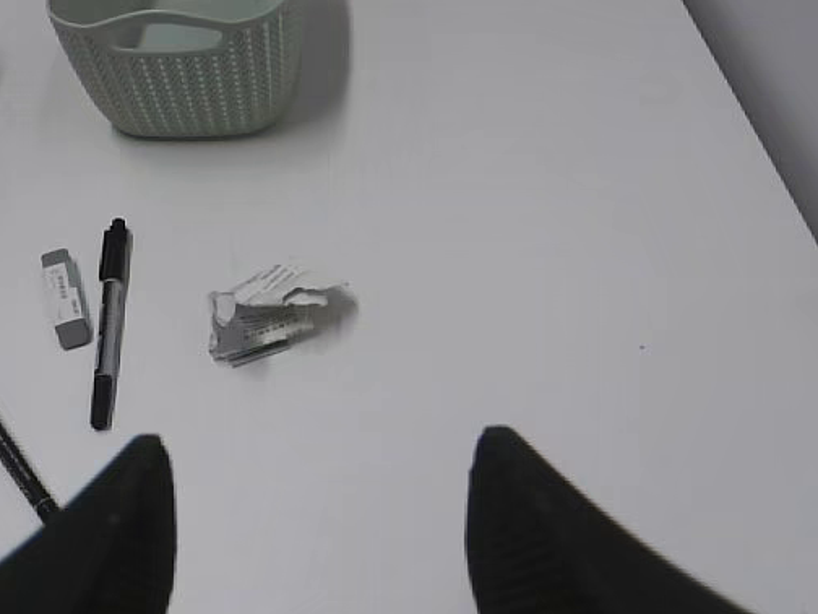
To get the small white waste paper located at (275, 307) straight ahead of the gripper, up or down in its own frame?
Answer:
Shift down.
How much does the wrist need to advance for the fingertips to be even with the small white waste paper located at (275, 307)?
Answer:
27.6 centimetres more.
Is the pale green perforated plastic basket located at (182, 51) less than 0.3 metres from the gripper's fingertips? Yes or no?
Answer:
no
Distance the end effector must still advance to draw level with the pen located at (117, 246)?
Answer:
That'd be 33.4 centimetres.
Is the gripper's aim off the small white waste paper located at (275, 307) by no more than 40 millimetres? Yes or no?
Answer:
no
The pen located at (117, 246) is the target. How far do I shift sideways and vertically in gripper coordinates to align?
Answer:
Move 11.1 centimetres left and 7.3 centimetres down.
